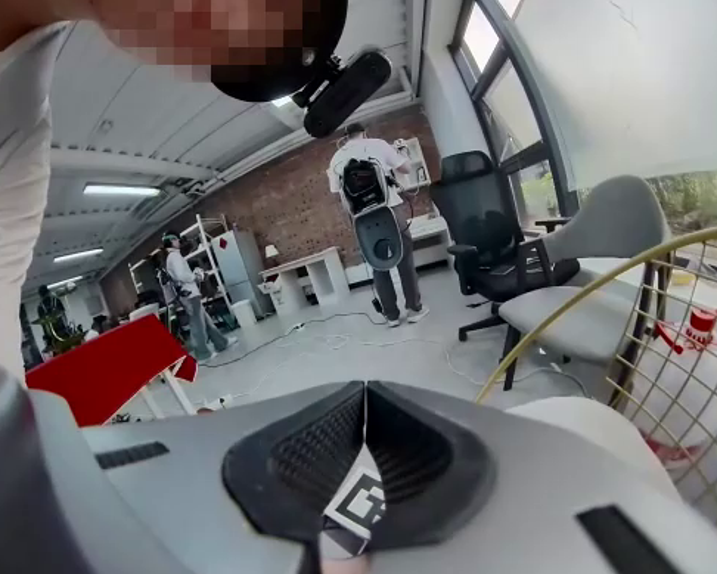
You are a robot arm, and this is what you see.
pixel (375, 323) z distance from camera: 1.9 m
pixel (301, 303) depth (from camera): 3.4 m
pixel (245, 270) depth (from camera): 3.1 m
pixel (264, 133) camera depth: 2.8 m
pixel (183, 154) to pixel (295, 163) dist: 1.7 m
